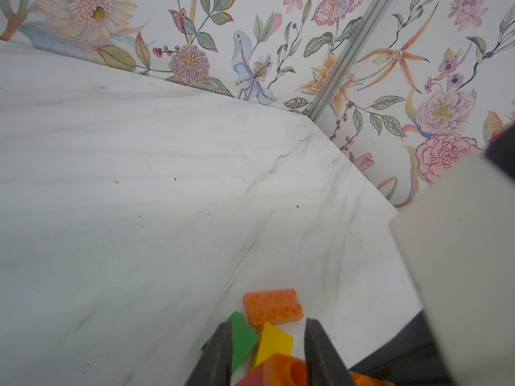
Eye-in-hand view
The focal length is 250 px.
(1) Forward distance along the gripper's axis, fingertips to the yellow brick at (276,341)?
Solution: 3.3 in.
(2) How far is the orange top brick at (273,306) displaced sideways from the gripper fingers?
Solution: Right by 0.2 in.
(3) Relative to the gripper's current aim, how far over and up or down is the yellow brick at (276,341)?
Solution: Right by 0.3 in; down by 4.9 in.
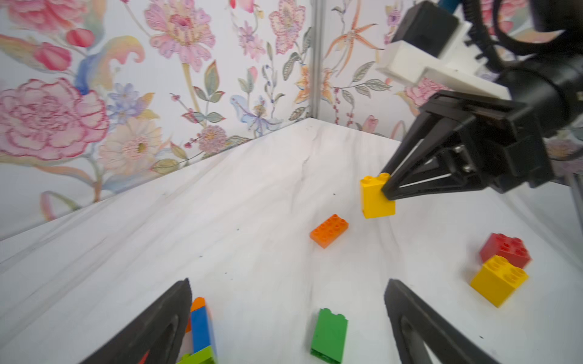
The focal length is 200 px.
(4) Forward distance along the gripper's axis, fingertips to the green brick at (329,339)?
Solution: 2.1 in.
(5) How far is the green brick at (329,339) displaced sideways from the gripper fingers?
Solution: Right by 1.6 in.
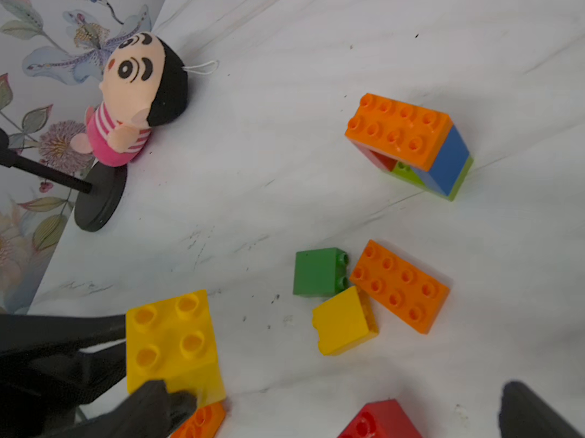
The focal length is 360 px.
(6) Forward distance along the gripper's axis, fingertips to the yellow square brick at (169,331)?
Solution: 1.3 in.
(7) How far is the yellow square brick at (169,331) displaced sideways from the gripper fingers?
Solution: Left by 2.3 in.
